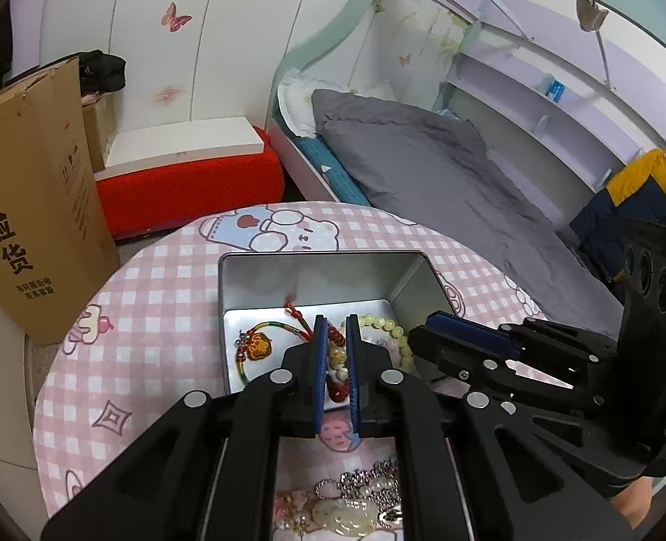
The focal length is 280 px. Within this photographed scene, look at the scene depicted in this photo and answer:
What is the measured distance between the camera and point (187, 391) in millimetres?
151

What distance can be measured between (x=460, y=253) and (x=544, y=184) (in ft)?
4.570

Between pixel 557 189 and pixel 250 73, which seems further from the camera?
pixel 557 189

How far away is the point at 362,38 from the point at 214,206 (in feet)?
3.564

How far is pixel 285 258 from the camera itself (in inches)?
6.46

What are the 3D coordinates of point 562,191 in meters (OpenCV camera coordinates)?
(1.244, -0.405, 1.070)

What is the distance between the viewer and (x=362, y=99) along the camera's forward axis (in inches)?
41.20

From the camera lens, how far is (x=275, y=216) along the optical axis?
10.61 inches

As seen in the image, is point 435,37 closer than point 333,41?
No

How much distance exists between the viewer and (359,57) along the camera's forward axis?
43.34 inches

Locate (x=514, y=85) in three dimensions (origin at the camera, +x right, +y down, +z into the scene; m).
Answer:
(1.054, -1.049, 1.075)

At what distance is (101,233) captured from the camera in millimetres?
675

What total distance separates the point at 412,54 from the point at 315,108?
78.1 cm

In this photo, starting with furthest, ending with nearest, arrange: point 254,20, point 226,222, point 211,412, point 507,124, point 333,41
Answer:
1. point 507,124
2. point 333,41
3. point 254,20
4. point 226,222
5. point 211,412

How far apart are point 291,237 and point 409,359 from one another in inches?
5.93

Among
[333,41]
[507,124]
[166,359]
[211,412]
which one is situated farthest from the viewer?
[507,124]

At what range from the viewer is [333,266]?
183 millimetres

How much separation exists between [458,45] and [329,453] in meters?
2.046

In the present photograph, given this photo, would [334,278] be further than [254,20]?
No

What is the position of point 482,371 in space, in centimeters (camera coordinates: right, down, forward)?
(6.6, 4.6, 10.5)

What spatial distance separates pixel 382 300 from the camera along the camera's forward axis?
240mm

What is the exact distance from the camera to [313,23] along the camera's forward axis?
863 millimetres

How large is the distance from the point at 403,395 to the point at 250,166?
105.7cm
